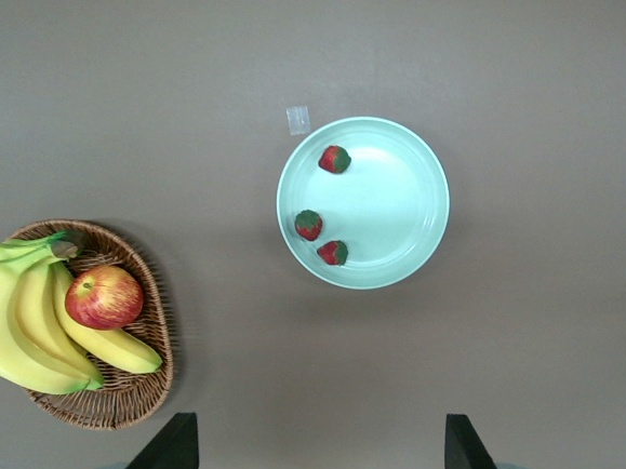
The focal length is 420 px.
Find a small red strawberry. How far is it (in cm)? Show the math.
Position in the image: (335, 159)
Opposite edges: (322, 153), (348, 166)
Size in pixels = √((348 − 322)² + (166 − 153)²) = 29 px
Physical size ≈ 3.2 cm
Depth = focal length × physical size ÷ size in pixels = 420 × 3.2 ÷ 29 = 46.3 cm
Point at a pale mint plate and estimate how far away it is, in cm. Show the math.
Position in the image: (385, 205)
Opposite edges: (277, 203), (449, 203)
Size in pixels = 449 − 277 = 172 px
Physical size ≈ 19.9 cm
Depth = focal length × physical size ÷ size in pixels = 420 × 19.9 ÷ 172 = 48.6 cm
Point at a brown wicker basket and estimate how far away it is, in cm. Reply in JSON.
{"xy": [128, 399], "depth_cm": 55.6}
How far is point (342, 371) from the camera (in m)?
0.559
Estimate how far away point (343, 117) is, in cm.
47.8
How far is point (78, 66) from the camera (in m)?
0.462
